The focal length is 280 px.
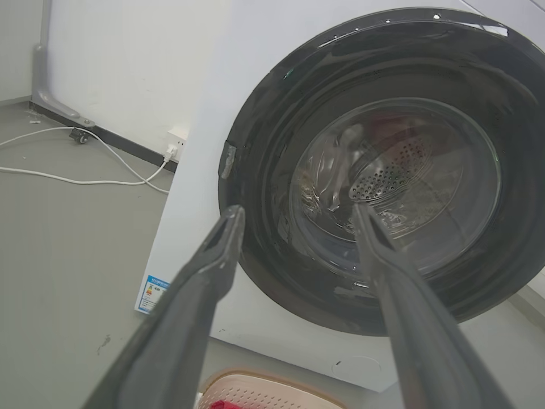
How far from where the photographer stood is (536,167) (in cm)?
32.2

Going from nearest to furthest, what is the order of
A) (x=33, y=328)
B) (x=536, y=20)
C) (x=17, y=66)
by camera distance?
(x=536, y=20), (x=33, y=328), (x=17, y=66)

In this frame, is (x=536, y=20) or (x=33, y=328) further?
(x=33, y=328)

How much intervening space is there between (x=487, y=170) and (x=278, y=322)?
46.8 cm

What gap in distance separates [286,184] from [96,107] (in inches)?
38.97

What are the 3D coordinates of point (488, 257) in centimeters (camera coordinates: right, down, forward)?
(34.0, 8.5, 40.0)

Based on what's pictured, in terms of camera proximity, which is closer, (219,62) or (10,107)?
(219,62)

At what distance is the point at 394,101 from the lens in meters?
0.34

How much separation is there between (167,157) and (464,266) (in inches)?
41.42

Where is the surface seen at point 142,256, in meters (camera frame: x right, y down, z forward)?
(-0.341, 0.138, 0.782)

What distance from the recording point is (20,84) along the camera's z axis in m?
0.98

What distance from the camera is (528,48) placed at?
266mm

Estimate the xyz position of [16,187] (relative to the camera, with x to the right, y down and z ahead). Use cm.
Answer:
(-69.8, -4.6, 80.9)

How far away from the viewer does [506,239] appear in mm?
380

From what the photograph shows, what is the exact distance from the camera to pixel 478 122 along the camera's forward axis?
322 mm

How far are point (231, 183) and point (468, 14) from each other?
13.98 inches

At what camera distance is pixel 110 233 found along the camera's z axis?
0.81 m

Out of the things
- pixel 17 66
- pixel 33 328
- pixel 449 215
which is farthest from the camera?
pixel 17 66

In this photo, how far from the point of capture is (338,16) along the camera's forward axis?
30.8 cm

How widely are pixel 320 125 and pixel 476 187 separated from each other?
0.26 meters

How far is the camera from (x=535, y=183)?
0.33 m

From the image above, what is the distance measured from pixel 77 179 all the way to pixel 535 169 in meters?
1.13

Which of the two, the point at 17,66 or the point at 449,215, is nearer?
the point at 449,215
